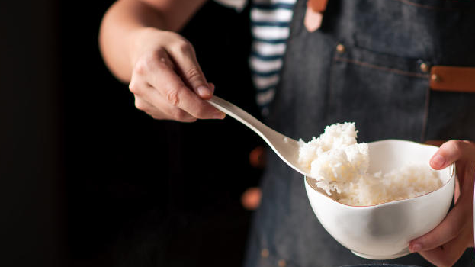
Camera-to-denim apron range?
1.194 m

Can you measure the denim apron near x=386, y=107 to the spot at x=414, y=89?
0.038 m

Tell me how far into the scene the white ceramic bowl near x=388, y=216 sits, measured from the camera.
0.909 m

